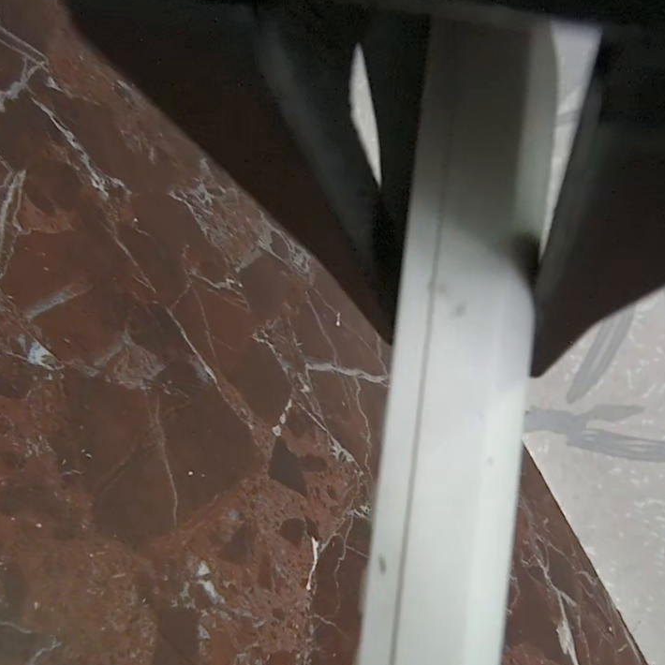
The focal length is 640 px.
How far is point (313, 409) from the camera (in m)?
0.376
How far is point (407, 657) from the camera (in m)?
0.071
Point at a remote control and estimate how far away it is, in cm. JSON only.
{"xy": [447, 522], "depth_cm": 7.3}
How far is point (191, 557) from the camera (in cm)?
27.7
